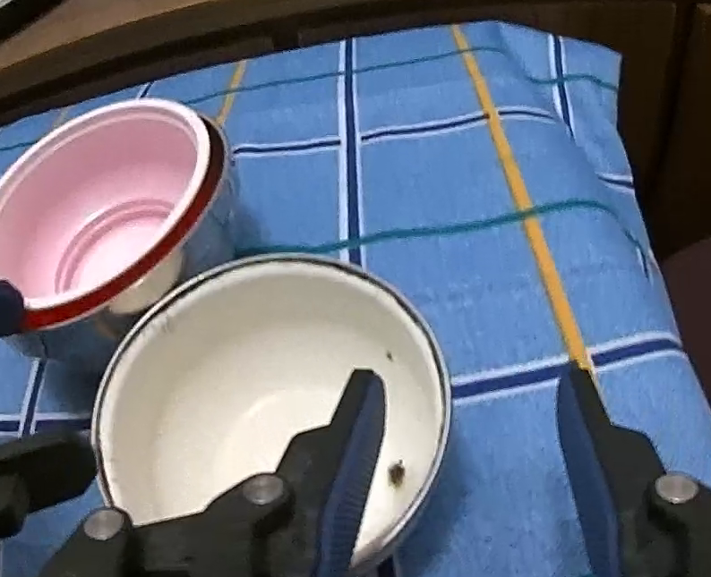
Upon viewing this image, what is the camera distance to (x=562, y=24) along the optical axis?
39.3 centimetres

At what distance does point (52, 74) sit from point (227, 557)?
0.486 m

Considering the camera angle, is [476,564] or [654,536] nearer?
[654,536]

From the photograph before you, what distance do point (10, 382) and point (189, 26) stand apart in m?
0.302

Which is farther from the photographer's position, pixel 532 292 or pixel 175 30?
pixel 175 30

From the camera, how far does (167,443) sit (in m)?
0.170

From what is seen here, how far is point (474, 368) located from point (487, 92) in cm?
18.2

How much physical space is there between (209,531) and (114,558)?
0.016m

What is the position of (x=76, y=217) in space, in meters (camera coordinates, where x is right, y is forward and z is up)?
(-0.144, 0.252, 0.032)

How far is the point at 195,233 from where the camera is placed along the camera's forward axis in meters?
0.181

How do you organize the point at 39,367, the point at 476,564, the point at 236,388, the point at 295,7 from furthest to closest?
the point at 295,7 > the point at 39,367 > the point at 236,388 > the point at 476,564

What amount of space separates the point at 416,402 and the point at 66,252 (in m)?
0.192

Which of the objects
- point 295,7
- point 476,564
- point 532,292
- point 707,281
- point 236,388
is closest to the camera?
point 476,564

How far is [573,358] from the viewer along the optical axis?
189 millimetres

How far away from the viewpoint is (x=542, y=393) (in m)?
0.184

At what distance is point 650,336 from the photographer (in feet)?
0.614

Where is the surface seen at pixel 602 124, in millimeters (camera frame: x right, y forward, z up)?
(162, 326, 109)

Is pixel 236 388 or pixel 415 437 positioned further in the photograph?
pixel 236 388

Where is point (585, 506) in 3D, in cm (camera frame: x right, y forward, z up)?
(4.1, 9.0, -4.2)

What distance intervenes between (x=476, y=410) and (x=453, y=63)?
0.238 meters

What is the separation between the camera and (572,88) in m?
0.337

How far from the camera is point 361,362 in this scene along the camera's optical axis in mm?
184

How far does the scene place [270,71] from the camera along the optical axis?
368 mm
